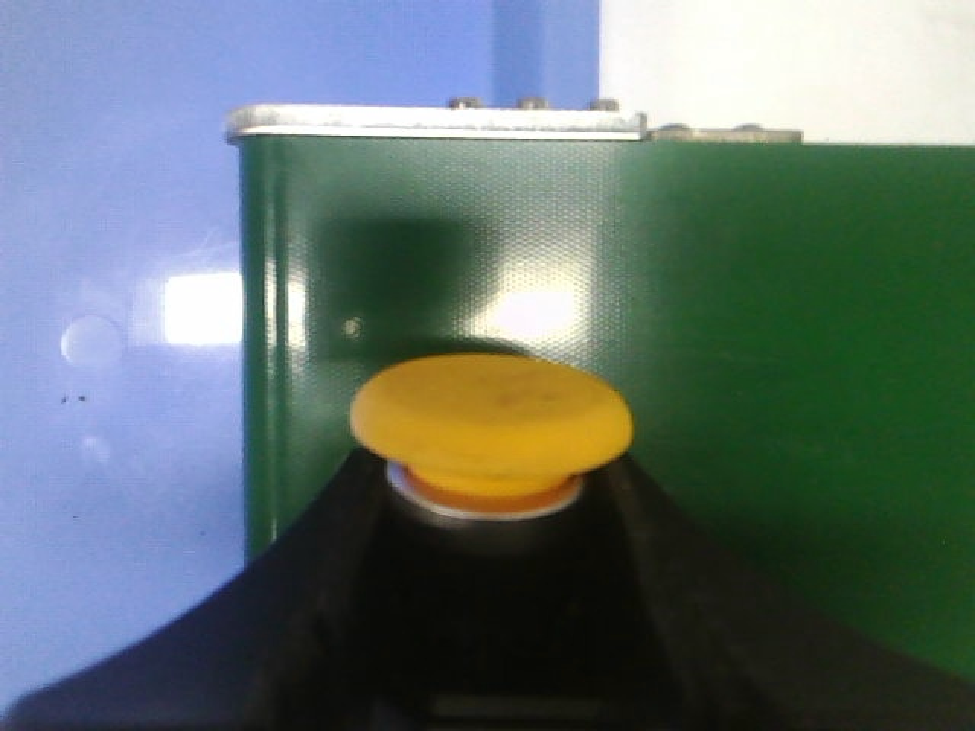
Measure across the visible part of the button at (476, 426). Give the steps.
Physical size ≈ 4.4 cm
Endpoints: (351, 426), (632, 426)
Size in pixels = 632 - 351 = 281 px
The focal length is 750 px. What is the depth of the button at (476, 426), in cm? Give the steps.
Distance from the camera = focal length × physical size / size in pixels = 750 × 4.4 / 281 = 11.7 cm
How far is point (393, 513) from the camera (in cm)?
10.8
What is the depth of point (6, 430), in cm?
20.5
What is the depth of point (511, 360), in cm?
13.6
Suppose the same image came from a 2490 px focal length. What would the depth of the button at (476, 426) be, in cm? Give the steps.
Distance from the camera = focal length × physical size / size in pixels = 2490 × 4.4 / 281 = 39.0 cm
